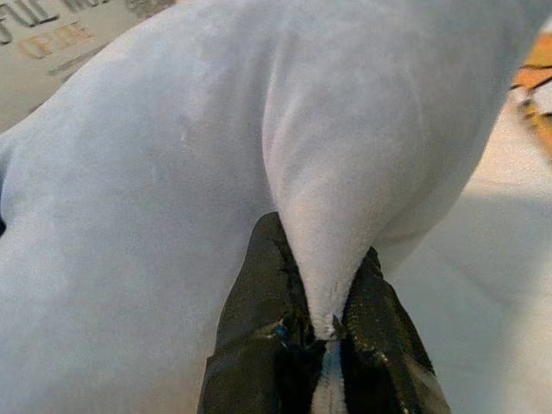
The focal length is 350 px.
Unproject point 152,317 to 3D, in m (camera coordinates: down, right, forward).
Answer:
(0.030, -0.033, 0.094)

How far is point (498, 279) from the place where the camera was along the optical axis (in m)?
0.240

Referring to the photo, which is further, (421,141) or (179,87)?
(179,87)

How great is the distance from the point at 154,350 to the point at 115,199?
46 millimetres

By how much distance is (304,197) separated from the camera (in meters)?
0.073

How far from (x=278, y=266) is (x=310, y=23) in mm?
69

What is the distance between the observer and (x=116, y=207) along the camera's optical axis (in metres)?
0.106

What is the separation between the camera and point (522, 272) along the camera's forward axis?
0.239m

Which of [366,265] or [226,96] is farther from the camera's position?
[226,96]

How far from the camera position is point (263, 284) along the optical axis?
0.212ft

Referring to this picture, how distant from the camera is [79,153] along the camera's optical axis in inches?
4.51

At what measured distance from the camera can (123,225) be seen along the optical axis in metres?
0.103

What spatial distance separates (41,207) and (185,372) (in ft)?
0.233

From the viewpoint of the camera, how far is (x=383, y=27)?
0.091 meters

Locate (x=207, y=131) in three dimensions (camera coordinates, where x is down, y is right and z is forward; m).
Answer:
(-0.022, -0.021, 0.106)

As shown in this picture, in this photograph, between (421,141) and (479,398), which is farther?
(479,398)

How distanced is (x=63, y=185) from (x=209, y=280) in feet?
0.193

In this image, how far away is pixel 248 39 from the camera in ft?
0.336

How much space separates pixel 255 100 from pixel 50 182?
0.243 feet

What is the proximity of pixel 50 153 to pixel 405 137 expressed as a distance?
0.371 ft

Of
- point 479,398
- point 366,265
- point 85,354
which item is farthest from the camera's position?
point 479,398

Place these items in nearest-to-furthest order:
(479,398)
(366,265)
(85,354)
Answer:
(366,265)
(85,354)
(479,398)

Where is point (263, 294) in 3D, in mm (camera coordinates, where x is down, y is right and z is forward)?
(16, -2, 63)
